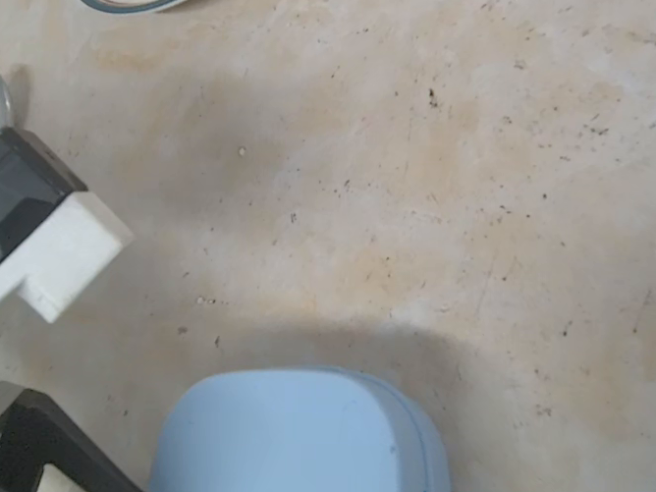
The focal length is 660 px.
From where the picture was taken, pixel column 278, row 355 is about 25 centimeters away.
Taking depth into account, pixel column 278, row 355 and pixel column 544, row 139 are 12 centimeters apart.
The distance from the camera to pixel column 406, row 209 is 24 centimeters.
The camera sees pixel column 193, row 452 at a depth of 21 centimeters.
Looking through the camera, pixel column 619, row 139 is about 21 centimeters away.
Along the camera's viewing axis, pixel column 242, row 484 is 19 centimeters out.
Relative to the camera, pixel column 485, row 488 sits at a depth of 20 centimeters.
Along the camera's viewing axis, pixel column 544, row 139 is 22 centimeters out.
